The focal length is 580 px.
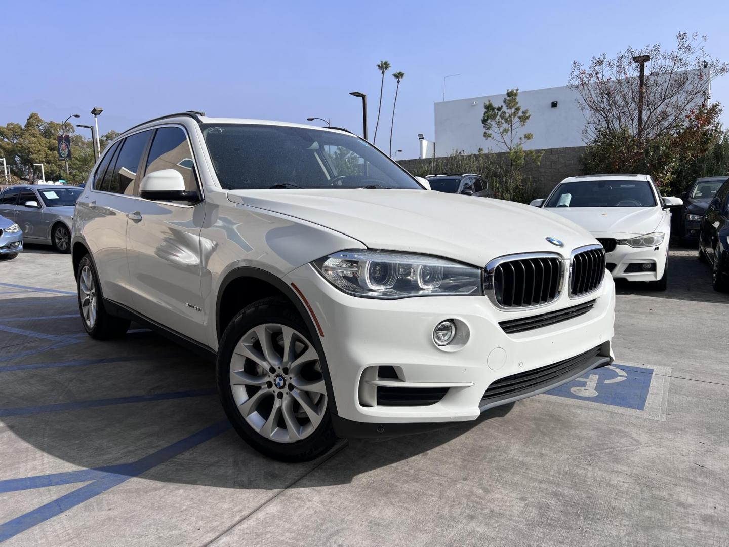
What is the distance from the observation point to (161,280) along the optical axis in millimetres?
3656

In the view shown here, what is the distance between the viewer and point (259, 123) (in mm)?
3979

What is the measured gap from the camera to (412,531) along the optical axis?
91.1 inches

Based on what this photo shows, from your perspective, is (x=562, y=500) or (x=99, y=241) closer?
(x=562, y=500)

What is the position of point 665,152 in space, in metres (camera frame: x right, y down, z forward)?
(8.10, -3.25, 15.65)

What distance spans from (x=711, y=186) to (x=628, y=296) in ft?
23.5

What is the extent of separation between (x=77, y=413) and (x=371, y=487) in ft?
6.66

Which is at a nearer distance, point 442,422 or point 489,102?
point 442,422

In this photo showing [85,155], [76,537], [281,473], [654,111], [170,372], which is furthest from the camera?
[85,155]

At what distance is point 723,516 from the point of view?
2.41m

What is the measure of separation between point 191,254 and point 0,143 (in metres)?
74.8

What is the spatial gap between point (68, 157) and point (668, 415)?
46.9 meters

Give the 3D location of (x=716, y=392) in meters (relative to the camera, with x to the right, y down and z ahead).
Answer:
(2.31, 0.78, 3.82)

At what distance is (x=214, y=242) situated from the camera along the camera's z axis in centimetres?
307

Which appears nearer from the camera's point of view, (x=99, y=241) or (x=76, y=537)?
(x=76, y=537)

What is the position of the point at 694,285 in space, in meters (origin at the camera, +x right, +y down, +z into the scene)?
(4.62, 0.17, 8.14)

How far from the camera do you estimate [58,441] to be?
10.4ft

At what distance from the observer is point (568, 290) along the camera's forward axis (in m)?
2.88

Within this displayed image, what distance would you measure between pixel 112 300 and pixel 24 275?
6.69 m

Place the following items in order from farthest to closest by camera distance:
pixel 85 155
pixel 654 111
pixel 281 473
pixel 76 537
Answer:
pixel 85 155
pixel 654 111
pixel 281 473
pixel 76 537

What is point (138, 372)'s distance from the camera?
4.38 metres

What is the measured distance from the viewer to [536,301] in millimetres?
2727

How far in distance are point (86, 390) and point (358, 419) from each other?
2.48 m
